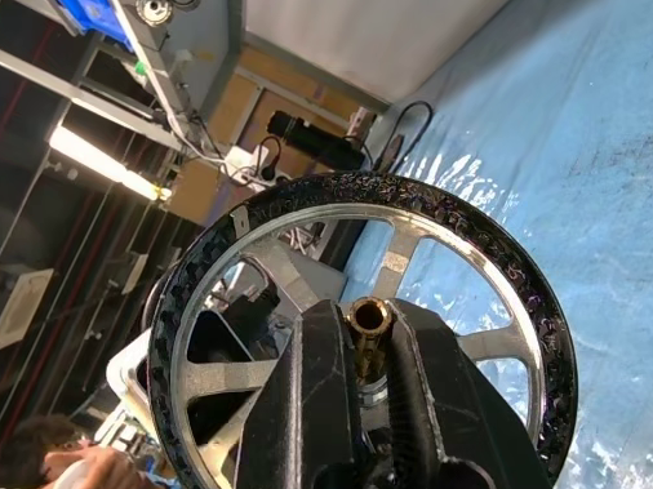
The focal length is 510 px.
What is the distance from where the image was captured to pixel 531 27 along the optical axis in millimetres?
626

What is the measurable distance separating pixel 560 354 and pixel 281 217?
0.065 metres

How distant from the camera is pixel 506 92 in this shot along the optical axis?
1.955 ft

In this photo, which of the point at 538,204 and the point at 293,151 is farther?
the point at 293,151

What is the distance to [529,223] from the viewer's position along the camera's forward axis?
0.397 meters

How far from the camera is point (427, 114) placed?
3.037 feet

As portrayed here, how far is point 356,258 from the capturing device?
0.871 meters

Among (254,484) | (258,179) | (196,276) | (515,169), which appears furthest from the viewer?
(258,179)

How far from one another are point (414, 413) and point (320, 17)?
107.3 centimetres

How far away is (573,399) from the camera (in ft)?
0.336

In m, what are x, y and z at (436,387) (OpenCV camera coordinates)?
(0.015, 0.020, 0.070)

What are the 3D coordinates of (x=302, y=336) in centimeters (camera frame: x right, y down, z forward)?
(-0.4, 1.5, 8.1)

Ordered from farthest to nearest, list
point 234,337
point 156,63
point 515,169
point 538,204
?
point 156,63 → point 515,169 → point 538,204 → point 234,337

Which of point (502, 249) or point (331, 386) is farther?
point (502, 249)

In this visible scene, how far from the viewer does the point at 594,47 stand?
1.455ft

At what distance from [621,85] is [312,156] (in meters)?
0.845

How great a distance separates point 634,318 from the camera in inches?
9.92

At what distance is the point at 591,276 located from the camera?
0.296 m

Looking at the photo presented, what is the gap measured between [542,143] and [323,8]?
0.689 meters

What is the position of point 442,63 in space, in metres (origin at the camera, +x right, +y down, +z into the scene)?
(0.238, -0.372, 1.073)

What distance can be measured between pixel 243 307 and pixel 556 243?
25.3 centimetres

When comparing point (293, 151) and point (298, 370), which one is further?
point (293, 151)

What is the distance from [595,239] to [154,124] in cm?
111.0
